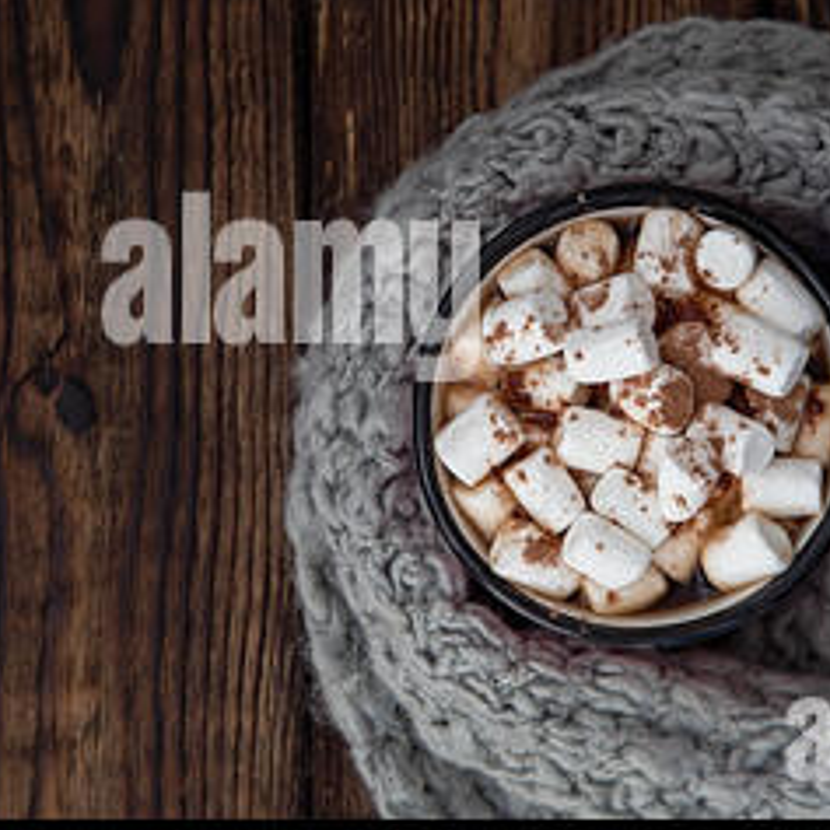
the depth at the surface at (786, 274), in centimetres? Leave out the unit. Answer: 43.0
I want to know how far the marshmallow at (611, 351) is from the camera. In centimetres, please. Leave out the unit. Answer: 42.5
Of the surface at (306, 61) and the surface at (737, 492), which is a longer way from the camera? Answer: surface at (306, 61)
